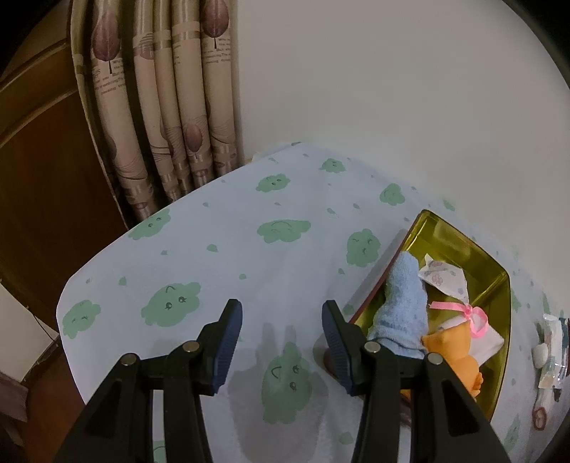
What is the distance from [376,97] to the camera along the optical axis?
334mm

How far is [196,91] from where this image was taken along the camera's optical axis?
449mm

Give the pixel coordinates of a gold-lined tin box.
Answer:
(463, 246)

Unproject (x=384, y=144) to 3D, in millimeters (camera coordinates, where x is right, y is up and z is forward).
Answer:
(217, 211, 389)

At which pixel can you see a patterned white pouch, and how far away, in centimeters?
[444, 280], 18.3 centimeters

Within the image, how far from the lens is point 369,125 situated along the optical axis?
0.38 meters

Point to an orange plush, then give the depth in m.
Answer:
[454,351], 0.126 m

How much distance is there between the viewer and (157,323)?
170 mm

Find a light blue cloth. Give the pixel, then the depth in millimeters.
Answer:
(401,310), 157 millimeters

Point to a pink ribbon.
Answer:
(476, 317)

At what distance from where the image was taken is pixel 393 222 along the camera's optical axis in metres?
0.30

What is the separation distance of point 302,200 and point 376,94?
0.28 metres

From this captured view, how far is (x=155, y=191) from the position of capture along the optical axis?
0.55 meters

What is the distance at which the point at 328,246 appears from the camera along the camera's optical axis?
10.09 inches

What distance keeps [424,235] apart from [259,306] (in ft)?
0.81

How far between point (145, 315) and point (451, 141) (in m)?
0.54

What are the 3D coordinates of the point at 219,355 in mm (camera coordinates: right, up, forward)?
(-23, -42, 73)

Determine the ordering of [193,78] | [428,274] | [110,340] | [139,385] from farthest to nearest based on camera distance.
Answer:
[193,78] > [428,274] > [110,340] > [139,385]

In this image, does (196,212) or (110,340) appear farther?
(196,212)

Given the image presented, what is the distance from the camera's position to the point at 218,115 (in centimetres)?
53.3

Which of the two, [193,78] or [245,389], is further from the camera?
[193,78]

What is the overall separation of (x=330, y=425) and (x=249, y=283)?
0.15 meters
